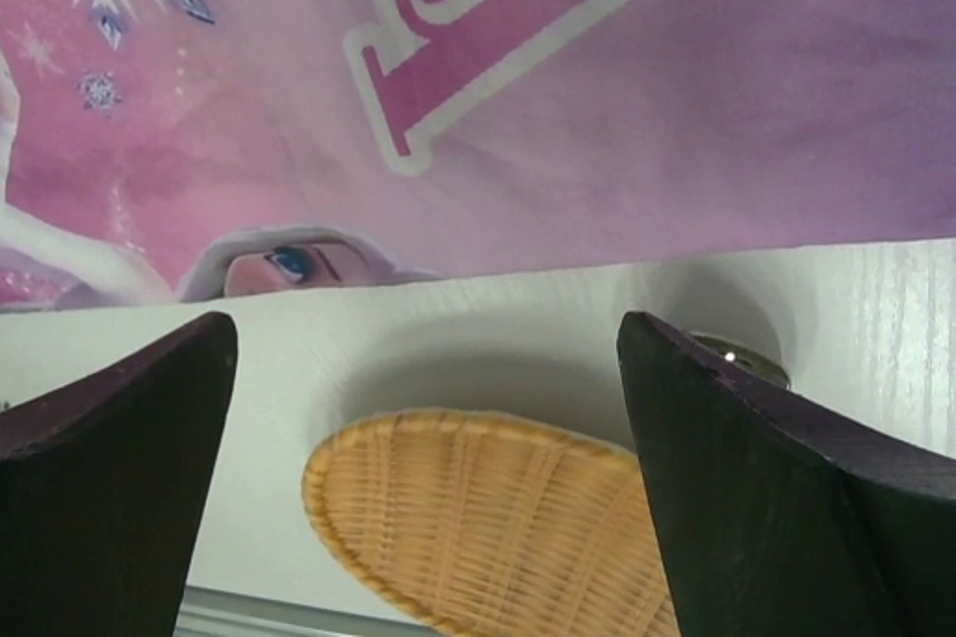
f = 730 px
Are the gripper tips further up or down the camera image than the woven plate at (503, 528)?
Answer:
up
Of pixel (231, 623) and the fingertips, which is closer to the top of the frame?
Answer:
the fingertips
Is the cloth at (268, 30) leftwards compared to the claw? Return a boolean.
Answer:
true
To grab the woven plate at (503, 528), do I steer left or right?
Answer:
right
